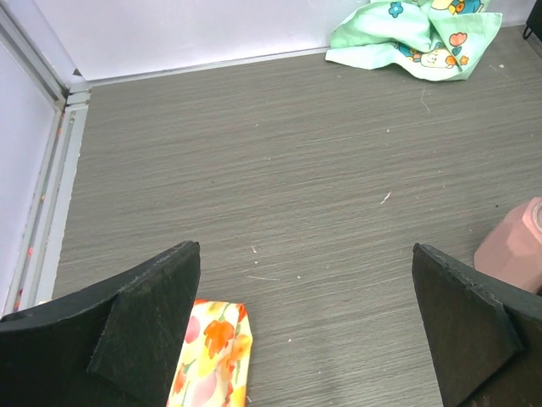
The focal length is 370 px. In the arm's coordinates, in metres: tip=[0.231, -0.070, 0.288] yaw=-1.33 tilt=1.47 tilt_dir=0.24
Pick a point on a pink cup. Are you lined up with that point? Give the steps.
Pink cup: pixel (519, 252)
Where the gripper would land if lowered vertically: (313, 374)
Error right in the picture: about 0.203 m
Error up in the picture: about 0.093 m
Picture right, in the arm's axes = (cos(yaw), sin(yaw)) = (cos(-1.33), sin(-1.33)) = (0.238, -0.971)
Picture up, in the arm's axes = (-sin(yaw), cos(yaw)) = (0.971, 0.238)
Move = error right * picture right + error up * picture up = 0.203 * (0.238, -0.971) + 0.093 * (0.971, 0.238) = (0.139, -0.175) m
Goal = tip + move = (0.231, -0.070) + (0.139, -0.175) = (0.370, -0.245) m
Length of the move = sqrt(0.139^2 + (-0.175)^2) = 0.223 m
Lined up (within 0.02 m)? 0.223 >= 0.02, so no
